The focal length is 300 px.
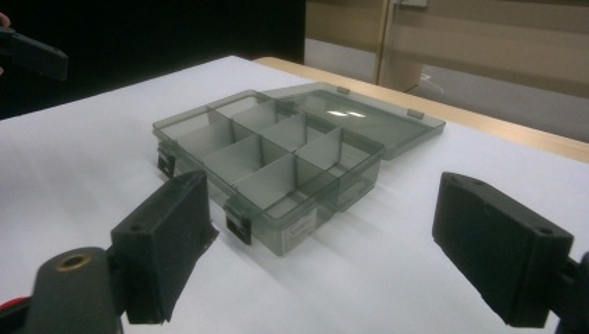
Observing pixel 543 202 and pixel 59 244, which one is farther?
pixel 543 202

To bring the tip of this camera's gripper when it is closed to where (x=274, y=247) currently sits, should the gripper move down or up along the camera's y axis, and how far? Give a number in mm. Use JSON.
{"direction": "down", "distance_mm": 52}

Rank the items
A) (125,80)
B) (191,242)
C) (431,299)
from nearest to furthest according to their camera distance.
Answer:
(191,242)
(431,299)
(125,80)

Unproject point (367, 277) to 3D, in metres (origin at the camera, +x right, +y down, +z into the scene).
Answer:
(0.051, 0.077, 0.211)

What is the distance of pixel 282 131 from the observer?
12.29 inches

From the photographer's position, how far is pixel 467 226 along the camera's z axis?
83 millimetres

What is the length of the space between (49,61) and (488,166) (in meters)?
0.410

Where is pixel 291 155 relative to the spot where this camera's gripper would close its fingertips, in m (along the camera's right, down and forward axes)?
(-0.011, -0.017, 0.143)

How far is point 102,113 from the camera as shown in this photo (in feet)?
1.351

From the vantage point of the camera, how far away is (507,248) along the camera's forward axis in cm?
7.0

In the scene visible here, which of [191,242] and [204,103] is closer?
[191,242]

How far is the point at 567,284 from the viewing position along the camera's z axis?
0.201ft

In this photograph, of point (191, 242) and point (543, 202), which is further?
point (543, 202)

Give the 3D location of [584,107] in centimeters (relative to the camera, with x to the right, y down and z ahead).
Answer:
(184.7, -37.7, 191.3)

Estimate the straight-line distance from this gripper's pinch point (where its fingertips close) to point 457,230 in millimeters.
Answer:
48

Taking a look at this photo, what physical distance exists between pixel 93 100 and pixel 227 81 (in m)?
0.200

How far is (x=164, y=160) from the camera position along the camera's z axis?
0.284 metres

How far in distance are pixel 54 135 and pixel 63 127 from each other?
0.81 inches

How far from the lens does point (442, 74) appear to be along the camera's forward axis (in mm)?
2370

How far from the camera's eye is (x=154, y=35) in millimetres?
872

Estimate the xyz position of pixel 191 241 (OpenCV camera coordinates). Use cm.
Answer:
(-2.8, 2.0, 8.2)

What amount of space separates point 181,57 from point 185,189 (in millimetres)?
1008

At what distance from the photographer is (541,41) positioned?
1.251 m

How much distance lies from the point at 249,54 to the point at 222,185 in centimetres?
107.8

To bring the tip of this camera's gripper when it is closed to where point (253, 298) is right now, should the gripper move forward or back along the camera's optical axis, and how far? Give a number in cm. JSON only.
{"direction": "forward", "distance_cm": 8.6}

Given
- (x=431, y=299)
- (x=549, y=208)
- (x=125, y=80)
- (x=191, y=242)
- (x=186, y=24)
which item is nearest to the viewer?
(x=191, y=242)

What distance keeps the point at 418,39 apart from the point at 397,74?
36.4 centimetres
